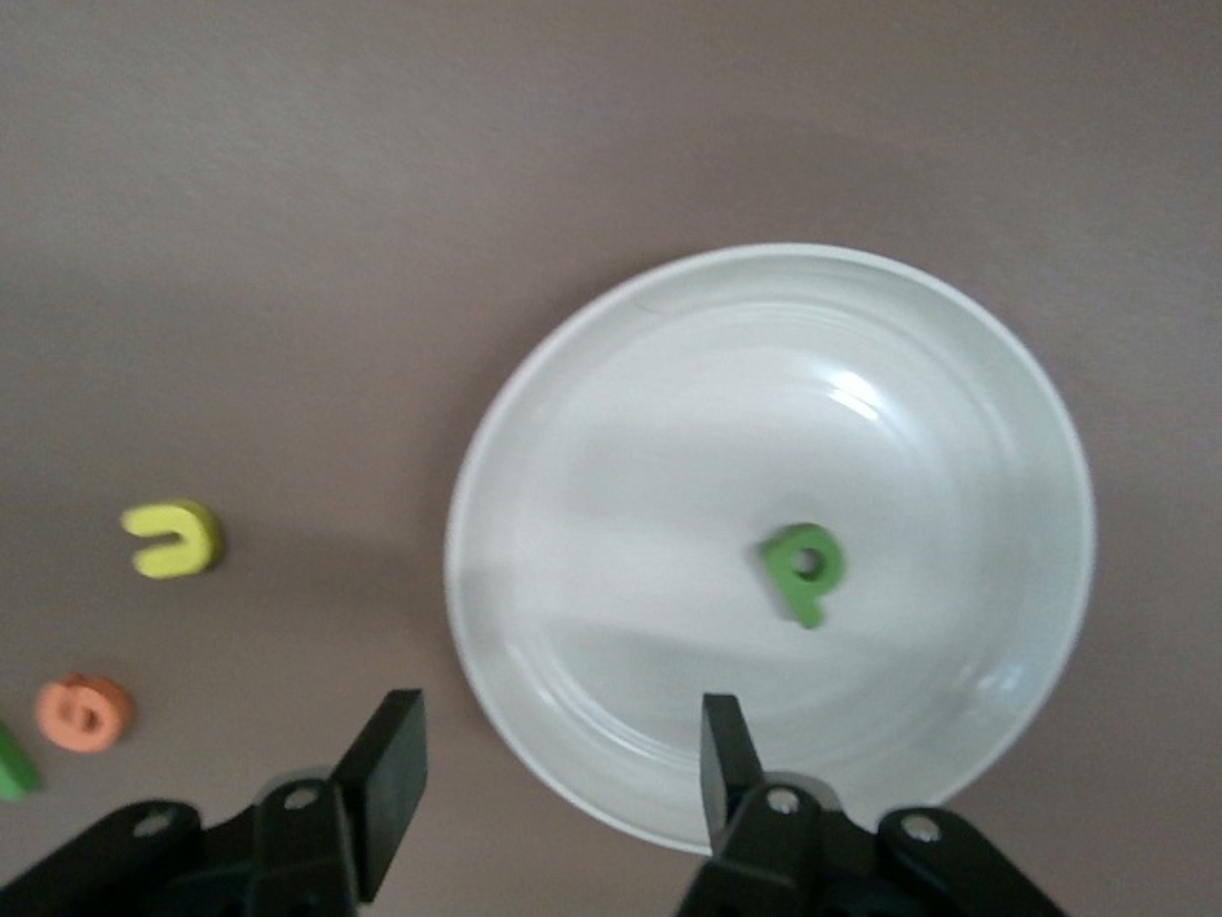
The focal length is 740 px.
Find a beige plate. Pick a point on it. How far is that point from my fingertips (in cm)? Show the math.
Where the fingertips would meet: at (567, 730), depth ~ 16.4 cm
Beige plate: at (571, 440), depth ~ 23.4 cm
Forward = object depth - fingertip depth = 23.4 - 16.4 = 7.0 cm
Right of the fingertips ~ -0.3 cm
Down from the fingertips ~ -6.6 cm
Distance = sqrt(forward**2 + right**2 + down**2) = sqrt(7.0**2 + (-0.3)**2 + (-6.6)**2) = 9.6 cm
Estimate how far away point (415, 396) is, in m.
0.239
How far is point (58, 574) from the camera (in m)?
0.249
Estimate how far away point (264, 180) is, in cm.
22.5
